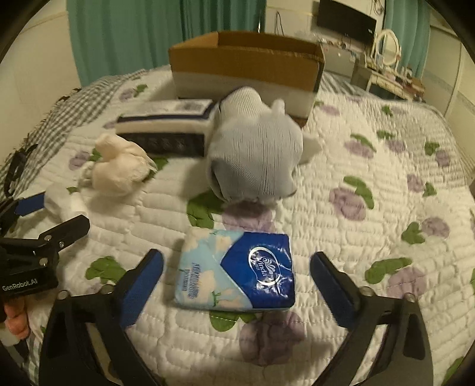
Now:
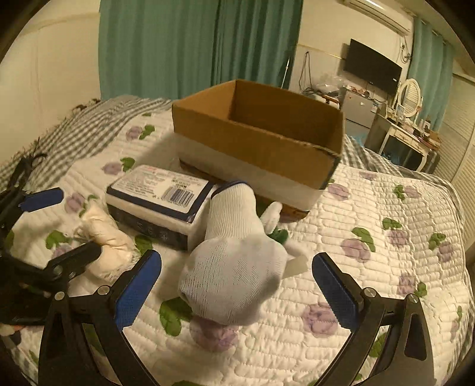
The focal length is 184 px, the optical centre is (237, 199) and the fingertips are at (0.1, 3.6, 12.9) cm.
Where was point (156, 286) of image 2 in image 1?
[180, 188]
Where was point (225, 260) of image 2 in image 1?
[248, 127]
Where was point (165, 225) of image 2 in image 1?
[181, 130]
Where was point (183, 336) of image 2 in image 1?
[217, 230]
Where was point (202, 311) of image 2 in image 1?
[236, 180]
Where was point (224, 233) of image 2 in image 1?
[241, 115]
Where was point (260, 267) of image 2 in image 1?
[280, 130]
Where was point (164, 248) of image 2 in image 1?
[180, 159]
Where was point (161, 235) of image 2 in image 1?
[178, 144]
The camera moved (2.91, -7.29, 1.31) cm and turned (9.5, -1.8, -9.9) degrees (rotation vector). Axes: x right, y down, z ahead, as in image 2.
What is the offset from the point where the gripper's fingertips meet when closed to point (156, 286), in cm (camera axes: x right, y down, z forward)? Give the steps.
Match in image 1: (180, 188)
Lens distortion: too large to triangulate
Estimated depth ≈ 14.7 cm
Right of the camera ≈ -7.6 cm
Down from the camera ≈ 8.2 cm
From the fingertips = (right, down, depth) - fingertips = (-7.6, 8.2, 14.7) - (0.1, 3.6, 12.9) = (-7.7, 4.6, 1.8) cm
Between the fingers? no
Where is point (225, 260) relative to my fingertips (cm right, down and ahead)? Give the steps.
Match in image 1: (248, 127)
Lens distortion: small
Corrected for the turn = (248, 127) rotated by (-9.5, 1.8, 9.9) degrees = (262, 163)
Parallax in y = 163 - 260 = -97 px
Pixels from centre = 163 - 199 = -36 px
Depth = (focal length * move down - pixels from centre * move ahead) / parallax = (184 * (-7.29) - (-36) * 1.31) / (-97) = (-1341.36 - (-47.16)) / (-97) = -1294.2 / (-97) = 13.3 cm
Right of the camera ≈ -0.9 cm
Down from the camera ≈ 4.6 cm
From the fingertips = (right, down, depth) - fingertips = (-0.9, 4.6, 13.3) - (0.1, 3.6, 12.9) = (-1.0, 1.0, 0.4) cm
Between the fingers? maybe
